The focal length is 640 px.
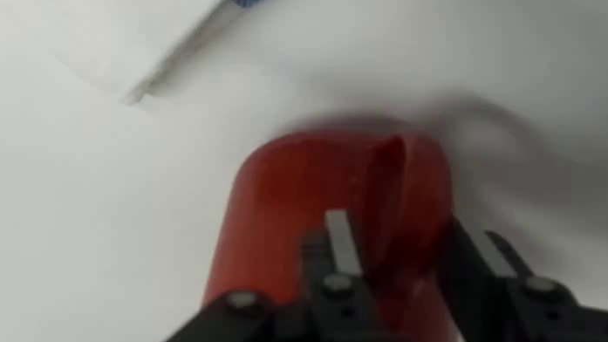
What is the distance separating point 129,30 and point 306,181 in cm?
7.4

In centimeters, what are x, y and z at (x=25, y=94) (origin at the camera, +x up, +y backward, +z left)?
(3.0, -25.0, 11.0)

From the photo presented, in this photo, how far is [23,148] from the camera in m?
0.27

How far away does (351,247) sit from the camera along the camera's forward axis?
148mm

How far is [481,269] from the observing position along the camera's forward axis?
14.6 centimetres

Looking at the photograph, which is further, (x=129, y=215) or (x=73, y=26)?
(x=129, y=215)

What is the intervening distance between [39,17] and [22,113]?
0.06 m

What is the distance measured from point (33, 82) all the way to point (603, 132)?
0.20 m

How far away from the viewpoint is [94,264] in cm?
31.3

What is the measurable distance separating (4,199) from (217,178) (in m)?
0.11

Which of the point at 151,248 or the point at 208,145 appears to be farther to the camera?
the point at 151,248

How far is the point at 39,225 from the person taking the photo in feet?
0.99

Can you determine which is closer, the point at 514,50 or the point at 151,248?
the point at 514,50

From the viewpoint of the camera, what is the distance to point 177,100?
0.24 metres

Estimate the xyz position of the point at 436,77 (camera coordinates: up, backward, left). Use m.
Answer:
(0.030, -0.209, -0.043)

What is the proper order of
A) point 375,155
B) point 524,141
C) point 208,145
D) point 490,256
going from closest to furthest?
point 490,256 < point 375,155 < point 524,141 < point 208,145

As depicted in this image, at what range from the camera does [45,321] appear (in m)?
0.36

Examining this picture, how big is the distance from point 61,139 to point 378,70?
0.445ft

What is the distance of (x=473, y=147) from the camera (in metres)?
0.22

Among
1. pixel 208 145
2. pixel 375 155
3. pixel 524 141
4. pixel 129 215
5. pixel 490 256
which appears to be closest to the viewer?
pixel 490 256

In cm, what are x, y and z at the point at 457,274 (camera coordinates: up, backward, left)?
(-2.6, -16.4, -3.9)

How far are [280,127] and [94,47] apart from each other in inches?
2.75

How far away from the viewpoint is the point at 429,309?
0.547 feet
